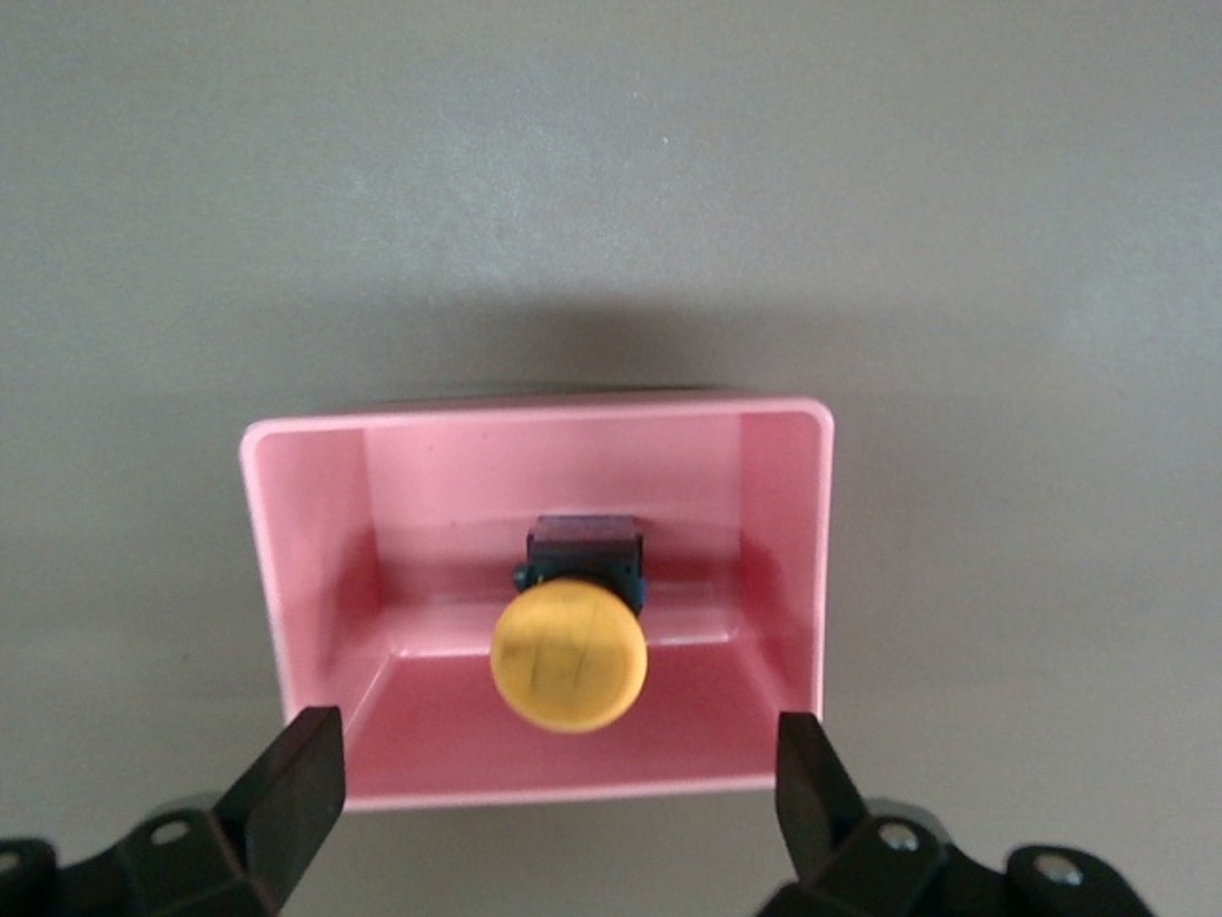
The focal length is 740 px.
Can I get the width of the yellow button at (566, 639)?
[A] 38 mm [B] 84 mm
A
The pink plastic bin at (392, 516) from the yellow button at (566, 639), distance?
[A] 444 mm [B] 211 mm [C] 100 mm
C
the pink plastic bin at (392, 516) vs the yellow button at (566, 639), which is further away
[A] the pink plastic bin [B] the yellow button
A
